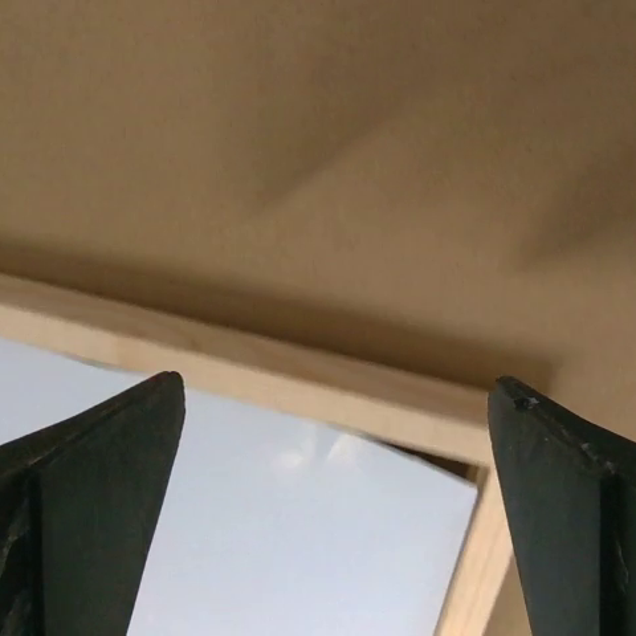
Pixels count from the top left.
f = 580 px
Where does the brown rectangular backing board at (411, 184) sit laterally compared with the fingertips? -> 0.9 in right.
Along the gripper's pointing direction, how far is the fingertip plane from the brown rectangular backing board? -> Around 2.5 in.
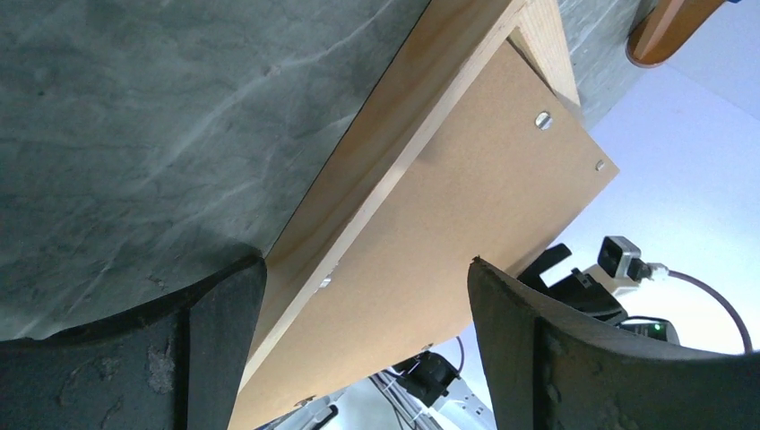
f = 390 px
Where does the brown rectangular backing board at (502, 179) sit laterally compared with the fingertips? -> 3.1 in right.
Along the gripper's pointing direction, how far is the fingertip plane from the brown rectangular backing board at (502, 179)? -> Around 3.2 in.
